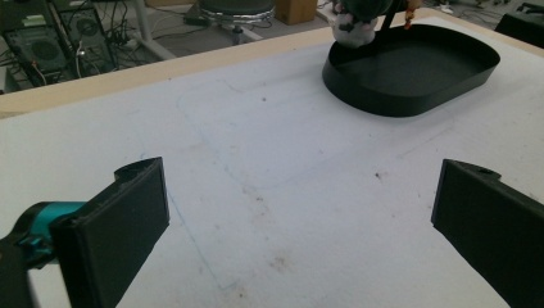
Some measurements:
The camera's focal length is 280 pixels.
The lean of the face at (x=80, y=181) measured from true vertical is 90 degrees.
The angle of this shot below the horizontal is 45 degrees.
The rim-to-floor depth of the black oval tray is 2.8 cm.
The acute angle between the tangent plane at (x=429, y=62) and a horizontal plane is 1 degree.
